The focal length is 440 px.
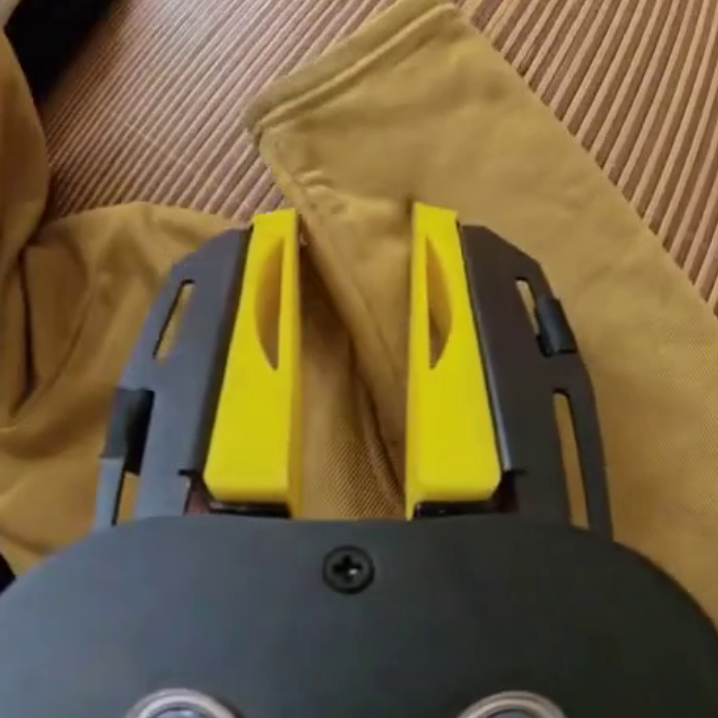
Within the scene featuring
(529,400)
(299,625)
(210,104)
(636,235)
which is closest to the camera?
(299,625)

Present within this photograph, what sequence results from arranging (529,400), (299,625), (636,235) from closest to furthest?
(299,625) → (529,400) → (636,235)

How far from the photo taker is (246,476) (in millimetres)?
69

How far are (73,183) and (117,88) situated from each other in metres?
0.059

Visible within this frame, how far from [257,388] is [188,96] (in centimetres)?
17.0

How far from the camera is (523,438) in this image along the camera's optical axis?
0.073m

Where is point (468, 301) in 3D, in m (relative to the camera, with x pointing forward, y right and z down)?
(0.093, 0.023, -0.011)

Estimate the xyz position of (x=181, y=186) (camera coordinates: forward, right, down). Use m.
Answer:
(0.169, -0.076, -0.070)

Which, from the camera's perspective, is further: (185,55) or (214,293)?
(185,55)

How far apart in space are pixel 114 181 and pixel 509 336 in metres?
0.192

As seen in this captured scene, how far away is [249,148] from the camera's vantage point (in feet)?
0.527

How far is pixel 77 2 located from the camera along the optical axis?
18.5cm

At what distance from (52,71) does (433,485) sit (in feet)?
1.051

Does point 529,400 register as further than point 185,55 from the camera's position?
No

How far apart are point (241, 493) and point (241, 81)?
0.178m

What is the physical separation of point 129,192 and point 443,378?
0.564 feet

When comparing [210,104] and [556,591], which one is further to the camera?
[210,104]

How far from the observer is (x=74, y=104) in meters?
0.198

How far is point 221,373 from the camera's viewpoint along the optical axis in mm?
81

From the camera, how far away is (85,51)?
0.664 feet

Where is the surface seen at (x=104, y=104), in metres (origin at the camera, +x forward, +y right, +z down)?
(0.191, -0.142, -0.131)

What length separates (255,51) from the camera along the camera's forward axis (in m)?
0.167

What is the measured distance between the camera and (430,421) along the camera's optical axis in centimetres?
7.6
